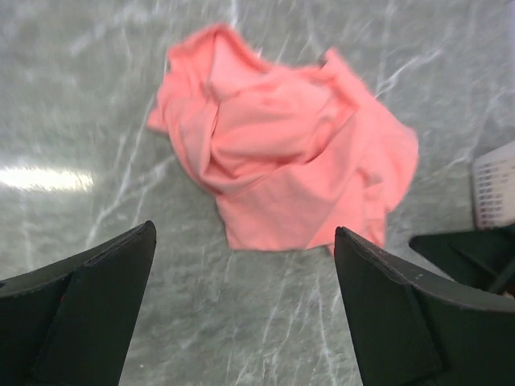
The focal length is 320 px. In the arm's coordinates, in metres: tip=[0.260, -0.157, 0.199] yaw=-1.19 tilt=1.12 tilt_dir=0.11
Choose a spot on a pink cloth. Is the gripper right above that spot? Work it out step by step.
Pink cloth: at (299, 156)
Where the gripper would land: (164, 239)
Error right in the picture ≈ 0.109 m
Error up in the picture ≈ 0.080 m
Picture right, in the arm's axes = (cos(yaw), sin(yaw)) = (cos(-1.19), sin(-1.19)) = (0.372, -0.928)
Picture up, in the arm's axes = (-sin(yaw), cos(yaw)) = (0.928, 0.372)
Move = error right * picture right + error up * picture up = 0.109 * (0.372, -0.928) + 0.080 * (0.928, 0.372) = (0.115, -0.071) m
Target = tip + move = (0.260, -0.157) + (0.115, -0.071) = (0.375, -0.228) m
Distance to move = sqrt(0.115^2 + (-0.071)^2) = 0.135 m
Lined up (within 0.02 m)? 0.135 >= 0.02, so no
